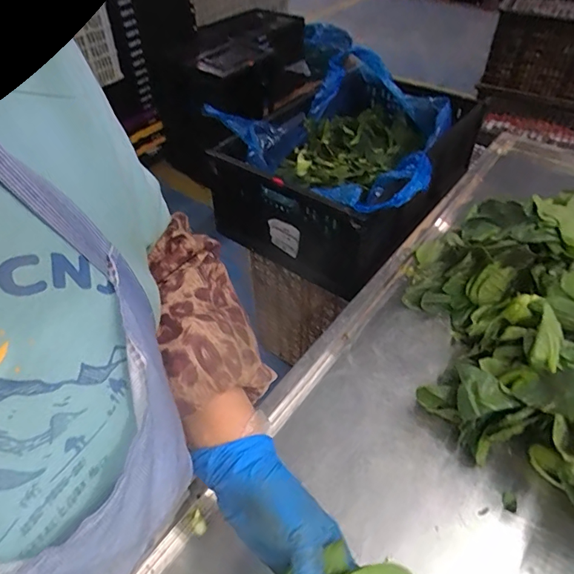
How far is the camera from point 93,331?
0.769 feet

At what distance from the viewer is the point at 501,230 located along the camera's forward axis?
1.966 feet

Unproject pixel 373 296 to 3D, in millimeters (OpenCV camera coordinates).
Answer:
(118, 13, 614)

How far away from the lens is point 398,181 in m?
0.84

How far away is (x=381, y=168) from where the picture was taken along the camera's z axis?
3.573 ft

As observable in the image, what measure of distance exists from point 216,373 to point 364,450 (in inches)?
8.74

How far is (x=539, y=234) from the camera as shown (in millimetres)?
546

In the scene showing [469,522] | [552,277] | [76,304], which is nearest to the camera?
[76,304]

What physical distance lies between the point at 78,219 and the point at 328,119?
102.4cm

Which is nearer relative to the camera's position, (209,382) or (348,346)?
(209,382)

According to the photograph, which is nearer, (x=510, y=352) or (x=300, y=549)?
(x=300, y=549)

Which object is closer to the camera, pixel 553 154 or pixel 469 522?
pixel 469 522

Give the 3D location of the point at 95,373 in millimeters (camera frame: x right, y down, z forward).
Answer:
(-99, 45, 233)

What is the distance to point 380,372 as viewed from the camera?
54.2 cm

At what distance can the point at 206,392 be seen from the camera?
0.33m

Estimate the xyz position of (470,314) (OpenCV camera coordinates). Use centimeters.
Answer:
(23.7, 3.5, 58.1)

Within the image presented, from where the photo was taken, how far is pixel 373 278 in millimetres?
619

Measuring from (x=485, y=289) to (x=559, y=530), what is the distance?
0.873ft

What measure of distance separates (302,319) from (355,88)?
25.29 inches

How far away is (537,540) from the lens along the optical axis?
0.42m

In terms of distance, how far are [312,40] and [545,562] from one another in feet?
8.42

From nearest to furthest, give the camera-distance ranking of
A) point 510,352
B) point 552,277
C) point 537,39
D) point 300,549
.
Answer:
point 300,549
point 510,352
point 552,277
point 537,39

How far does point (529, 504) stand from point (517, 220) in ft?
1.11
